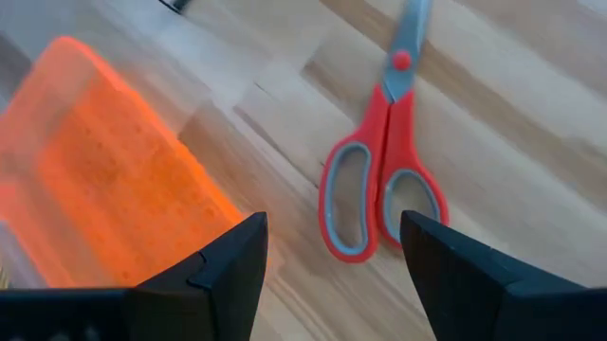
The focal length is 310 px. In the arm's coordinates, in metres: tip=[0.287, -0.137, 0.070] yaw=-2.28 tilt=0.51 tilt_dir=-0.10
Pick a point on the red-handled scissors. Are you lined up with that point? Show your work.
Red-handled scissors: at (384, 180)
Spot straight below the gripper: (365, 211)
Error right in the image: about 0.011 m
Error up in the image: about 0.017 m
Image right, in the arm's axes = (cos(yaw), sin(yaw)) = (cos(-2.28), sin(-2.28)) = (-0.651, -0.759)
Image up, in the arm's axes = (-sin(yaw), cos(yaw)) = (0.759, -0.651)
Move = error right * image right + error up * image up = 0.011 * (-0.651, -0.759) + 0.017 * (0.759, -0.651) = (0.006, -0.019) m
New position = tip + move = (0.287, -0.137) + (0.006, -0.019) = (0.293, -0.156) m
Length of the move = sqrt(0.006^2 + (-0.019)^2) = 0.01992 m
Lined up (within 0.02 m)? 0.01992 < 0.02, so yes
